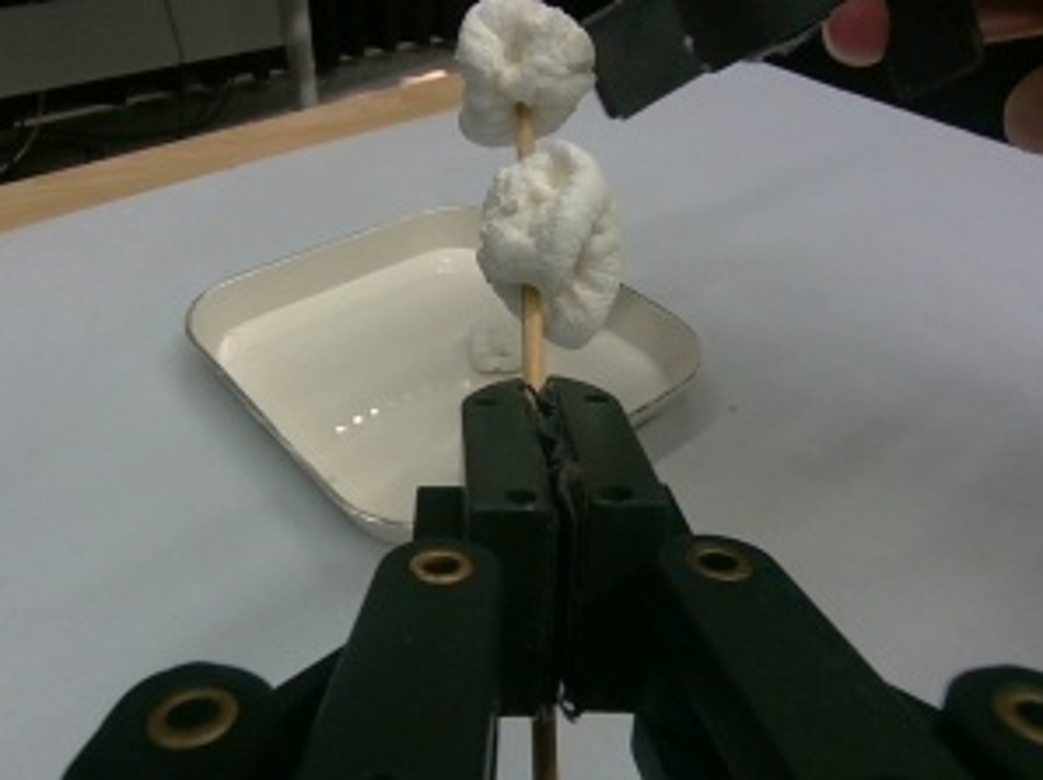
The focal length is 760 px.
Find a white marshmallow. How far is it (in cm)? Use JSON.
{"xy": [526, 50], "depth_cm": 11.2}
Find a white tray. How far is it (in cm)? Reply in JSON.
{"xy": [330, 334], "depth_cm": 30.3}
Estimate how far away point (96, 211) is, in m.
0.37
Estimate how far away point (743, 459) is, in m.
0.26
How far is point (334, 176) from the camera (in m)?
0.41
